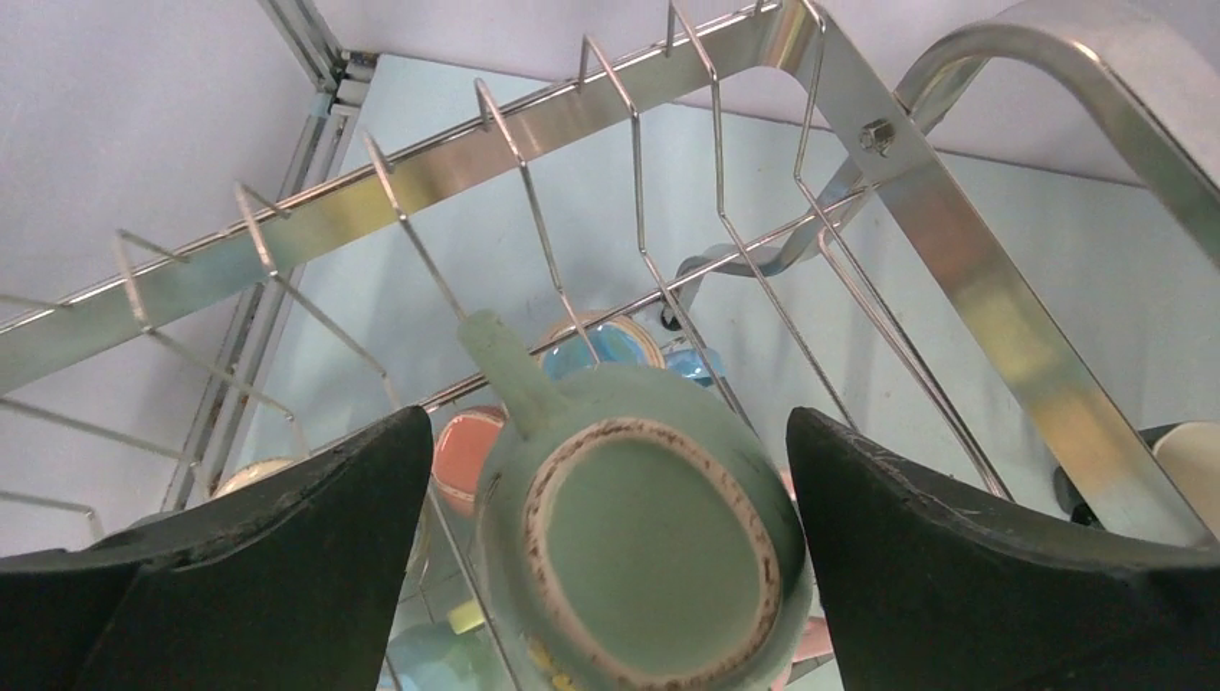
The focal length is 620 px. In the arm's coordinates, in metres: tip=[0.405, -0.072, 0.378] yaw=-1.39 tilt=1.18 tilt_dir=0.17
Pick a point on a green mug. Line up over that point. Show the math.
Green mug: at (642, 565)
Where the gripper would land: (606, 421)
Gap right in the picture: about 0.005 m
Gap up in the picture: about -0.032 m
Picture right, in the arm's axes = (cos(yaw), sin(yaw)) = (cos(-1.39), sin(-1.39)) = (0.180, -0.984)
Picture up, in the arm's axes = (-sin(yaw), cos(yaw)) = (0.984, 0.180)
Move = gap right * picture right + gap up * picture up = 0.005 * (0.180, -0.984) + (-0.032) * (0.984, 0.180) = (-0.031, -0.011) m
Goal = tip + move = (0.405, -0.072) + (-0.031, -0.011) = (0.374, -0.083) m
Distance to move = sqrt((-0.031)^2 + (-0.011)^2) = 0.033 m
Already lined up (within 0.02 m)? 0.033 >= 0.02, so no
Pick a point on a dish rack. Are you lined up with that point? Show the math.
Dish rack: at (1107, 51)
Where the gripper would land: (606, 421)
Gap right in the picture: about 0.100 m
Gap up in the picture: about 0.065 m
Picture right, in the arm's axes = (cos(yaw), sin(yaw)) = (cos(-1.39), sin(-1.39)) = (0.180, -0.984)
Picture up, in the arm's axes = (-sin(yaw), cos(yaw)) = (0.984, 0.180)
Move = gap right * picture right + gap up * picture up = 0.100 * (0.180, -0.984) + 0.065 * (0.984, 0.180) = (0.082, -0.087) m
Goal = tip + move = (0.405, -0.072) + (0.082, -0.087) = (0.487, -0.159) m
Distance to move = sqrt(0.082^2 + (-0.087)^2) = 0.120 m
Lined up (within 0.02 m)? 0.120 >= 0.02, so no
